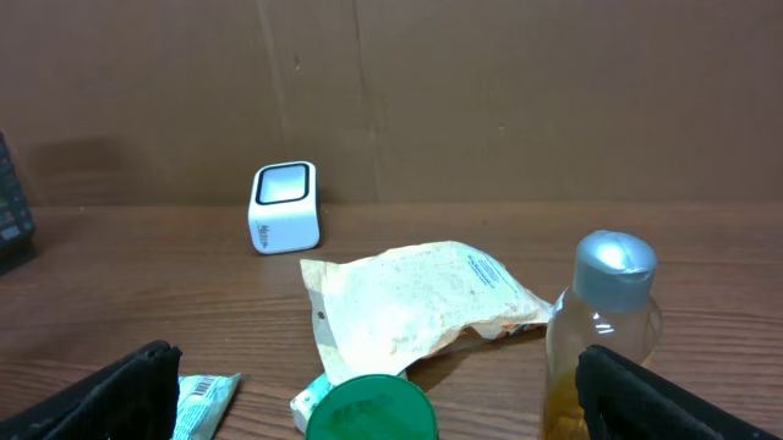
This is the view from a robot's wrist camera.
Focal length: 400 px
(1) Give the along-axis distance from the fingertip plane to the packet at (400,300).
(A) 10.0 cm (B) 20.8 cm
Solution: B
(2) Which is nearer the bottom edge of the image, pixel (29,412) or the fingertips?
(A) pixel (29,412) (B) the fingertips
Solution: A
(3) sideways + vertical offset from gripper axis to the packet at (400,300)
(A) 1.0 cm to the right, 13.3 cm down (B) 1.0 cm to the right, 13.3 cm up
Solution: A
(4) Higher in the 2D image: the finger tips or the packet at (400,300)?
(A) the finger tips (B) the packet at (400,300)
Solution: B
